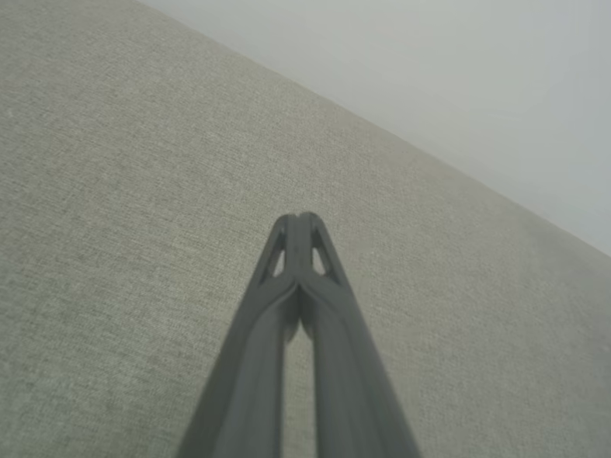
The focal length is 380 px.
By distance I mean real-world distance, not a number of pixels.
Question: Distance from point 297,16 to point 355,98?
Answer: distance from point 355,98 to point 297,16 is roughly 15.8 cm

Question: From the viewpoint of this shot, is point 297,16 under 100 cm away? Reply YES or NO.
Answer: YES.

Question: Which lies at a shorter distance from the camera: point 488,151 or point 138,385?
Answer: Of point 488,151 and point 138,385, nearest the camera position is point 138,385.

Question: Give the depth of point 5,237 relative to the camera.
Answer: Point 5,237 lies at roughly 18.3 cm from the camera.

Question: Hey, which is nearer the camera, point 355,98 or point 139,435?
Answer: Out of point 355,98 and point 139,435, closest to the camera is point 139,435.

